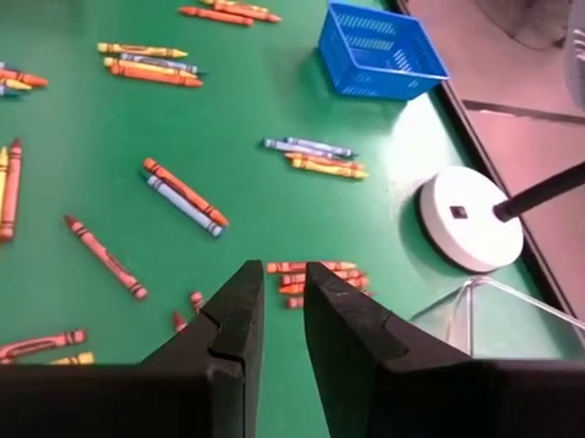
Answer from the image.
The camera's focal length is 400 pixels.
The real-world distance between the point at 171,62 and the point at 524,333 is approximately 475 mm.
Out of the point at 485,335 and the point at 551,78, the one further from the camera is the point at 551,78.
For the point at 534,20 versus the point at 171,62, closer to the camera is the point at 171,62.
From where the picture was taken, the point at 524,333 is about 449 mm away.
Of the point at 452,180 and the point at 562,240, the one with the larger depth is the point at 562,240.
